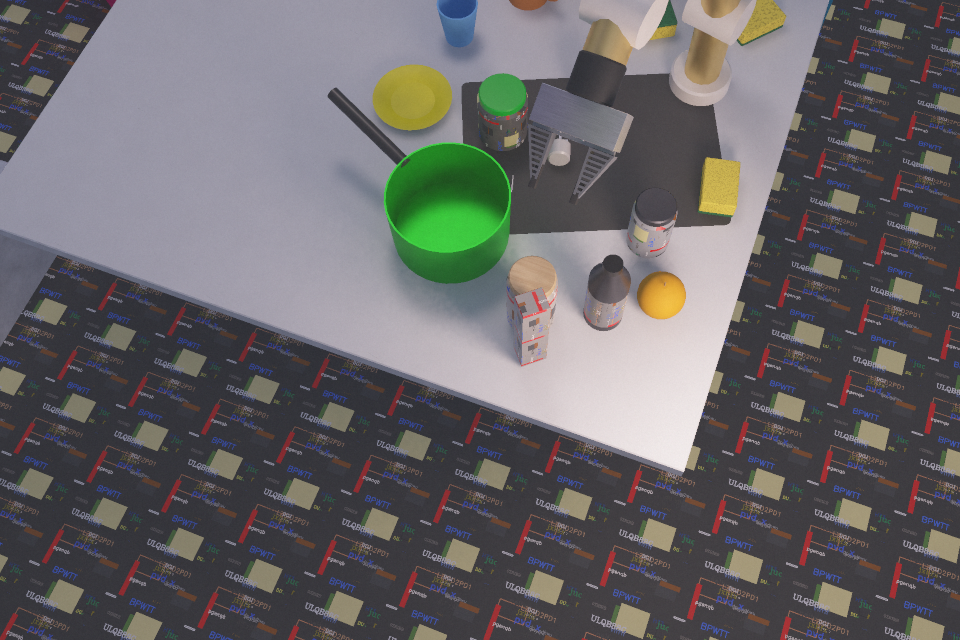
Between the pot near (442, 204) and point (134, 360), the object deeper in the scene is point (134, 360).
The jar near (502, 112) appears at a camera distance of 1.61 m.
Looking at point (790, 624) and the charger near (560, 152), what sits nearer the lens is the charger near (560, 152).
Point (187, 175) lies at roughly 1.71 m from the camera.
